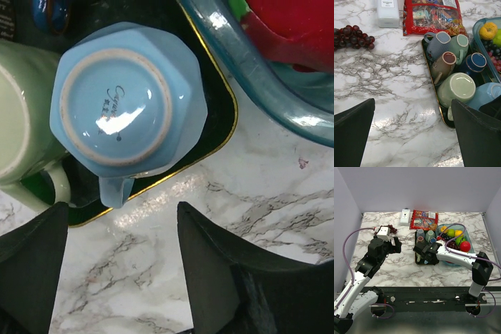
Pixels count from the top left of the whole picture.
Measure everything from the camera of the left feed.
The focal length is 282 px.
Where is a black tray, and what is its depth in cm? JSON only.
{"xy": [219, 134], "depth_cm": 20.4}
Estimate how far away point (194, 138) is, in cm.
13.5
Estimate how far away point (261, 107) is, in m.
0.134
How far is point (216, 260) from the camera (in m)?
0.079
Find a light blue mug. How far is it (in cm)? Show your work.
Pixel: (121, 100)
Endpoints: (66, 148), (195, 56)
Span in the image = √((195 − 66)² + (148 − 56)²) = 158 px
True span ≈ 7.0 cm
Distance = focal length × true span ÷ span in the image = 282 × 7.0 ÷ 158 = 12.5 cm
